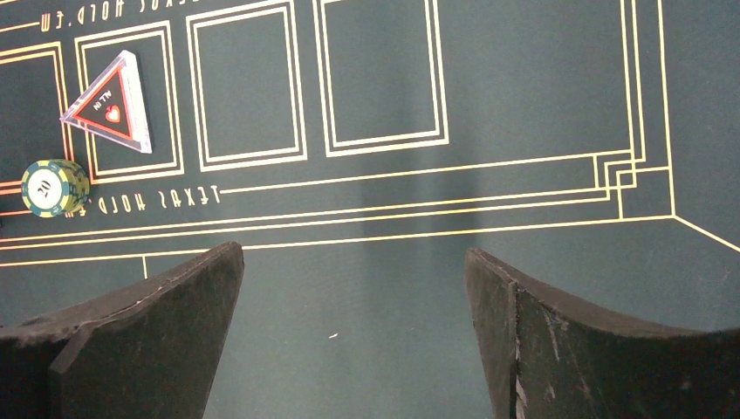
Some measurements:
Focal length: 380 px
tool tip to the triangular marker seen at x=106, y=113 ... 225mm
